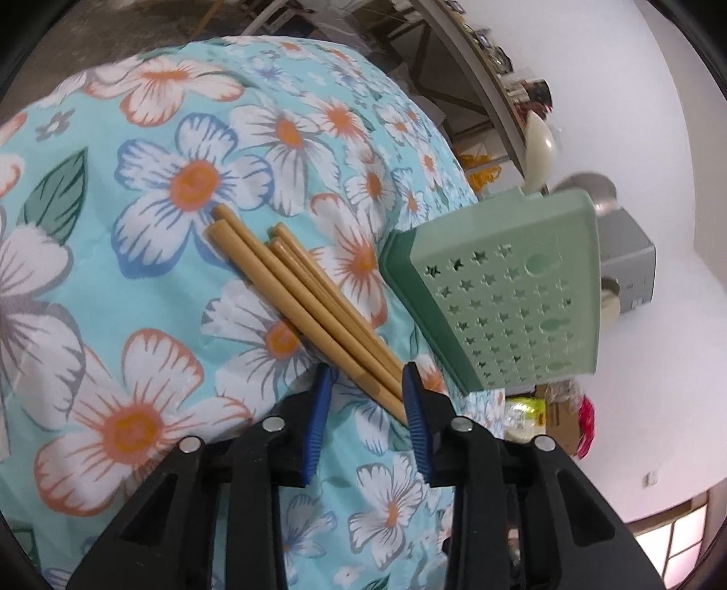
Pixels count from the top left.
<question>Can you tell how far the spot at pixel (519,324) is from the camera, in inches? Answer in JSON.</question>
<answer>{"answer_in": 7.3}</answer>
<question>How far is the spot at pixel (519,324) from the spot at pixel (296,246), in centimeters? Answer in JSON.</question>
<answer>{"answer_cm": 16.6}</answer>
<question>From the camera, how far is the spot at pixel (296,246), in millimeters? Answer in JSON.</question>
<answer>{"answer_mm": 112}</answer>
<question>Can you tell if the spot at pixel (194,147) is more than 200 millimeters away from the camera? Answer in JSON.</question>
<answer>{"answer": false}</answer>
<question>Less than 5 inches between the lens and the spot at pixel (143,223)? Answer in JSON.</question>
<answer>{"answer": true}</answer>
